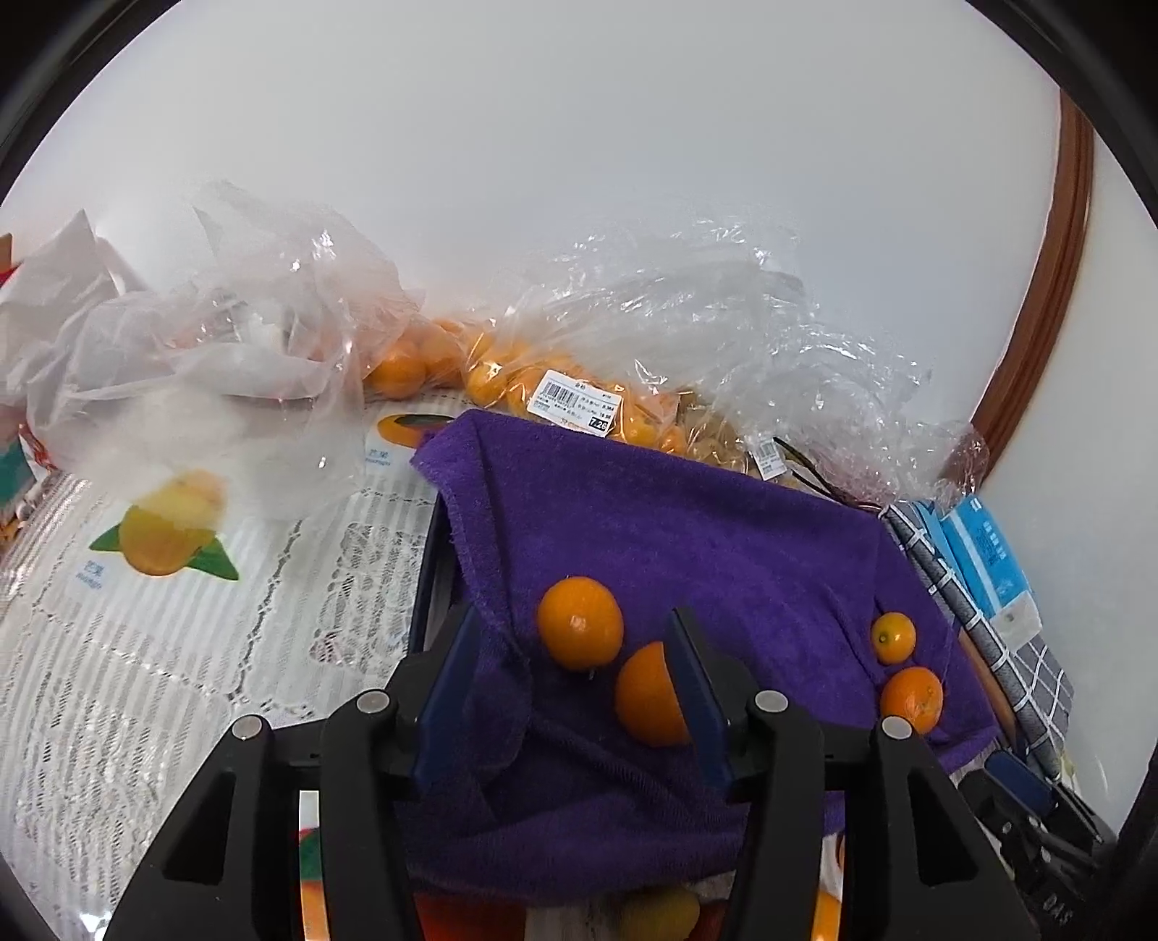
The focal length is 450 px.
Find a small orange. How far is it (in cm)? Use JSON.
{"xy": [580, 619], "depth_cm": 15.4}
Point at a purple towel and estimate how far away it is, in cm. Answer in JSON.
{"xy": [588, 802], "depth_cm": 11.4}
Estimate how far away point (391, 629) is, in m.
0.16
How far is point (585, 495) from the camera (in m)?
0.24
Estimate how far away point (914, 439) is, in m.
0.46
